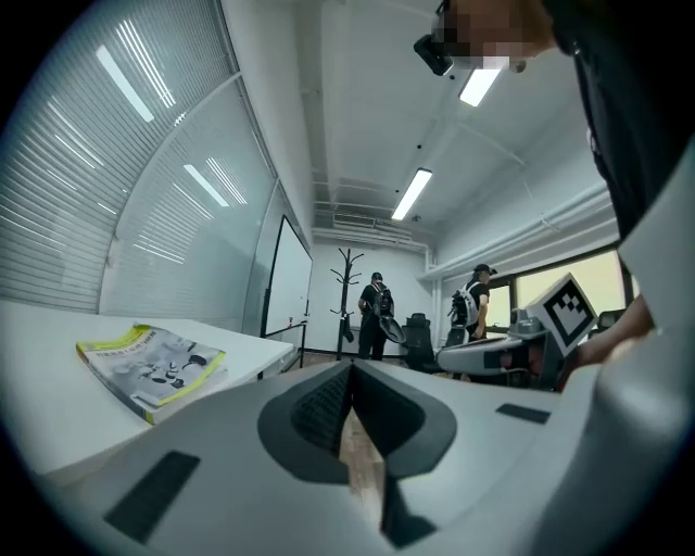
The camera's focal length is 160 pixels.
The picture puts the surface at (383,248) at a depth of 3.95 m.
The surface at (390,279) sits 3.80 m from the camera.
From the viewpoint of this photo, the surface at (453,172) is 2.10 m away.
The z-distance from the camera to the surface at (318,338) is 3.44 m.
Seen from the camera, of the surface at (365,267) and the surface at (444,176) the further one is the surface at (365,267).
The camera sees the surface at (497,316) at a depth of 2.20 m.
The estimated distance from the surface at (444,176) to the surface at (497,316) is 2.55 m.
